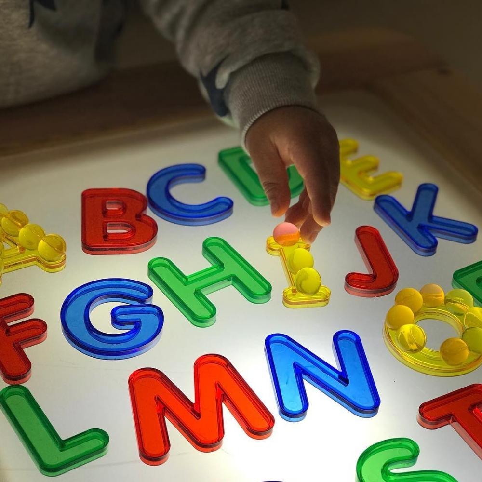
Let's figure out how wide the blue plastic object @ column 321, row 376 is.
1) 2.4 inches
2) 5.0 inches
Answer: 1) 2.4 inches
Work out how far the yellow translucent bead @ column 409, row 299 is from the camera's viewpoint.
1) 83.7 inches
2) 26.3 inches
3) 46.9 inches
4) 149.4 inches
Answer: 2) 26.3 inches
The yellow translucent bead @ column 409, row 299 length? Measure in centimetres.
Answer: 1.7 centimetres.
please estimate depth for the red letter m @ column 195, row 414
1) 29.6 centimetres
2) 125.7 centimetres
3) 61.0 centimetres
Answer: 3) 61.0 centimetres
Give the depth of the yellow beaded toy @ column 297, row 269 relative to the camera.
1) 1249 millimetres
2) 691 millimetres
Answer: 2) 691 millimetres
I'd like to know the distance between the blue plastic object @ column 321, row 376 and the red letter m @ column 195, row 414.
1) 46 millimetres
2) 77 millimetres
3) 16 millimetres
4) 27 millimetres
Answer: 2) 77 millimetres
